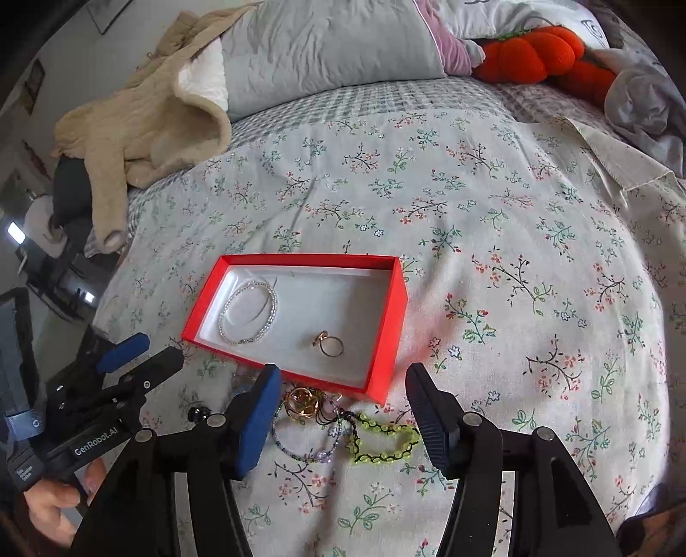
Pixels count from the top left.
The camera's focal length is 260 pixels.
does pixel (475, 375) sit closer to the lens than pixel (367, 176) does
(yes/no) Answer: Yes
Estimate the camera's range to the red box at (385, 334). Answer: 0.158 m
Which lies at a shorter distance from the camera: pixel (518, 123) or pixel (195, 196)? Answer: Pixel (518, 123)
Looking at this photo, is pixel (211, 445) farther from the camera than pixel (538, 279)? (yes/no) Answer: No
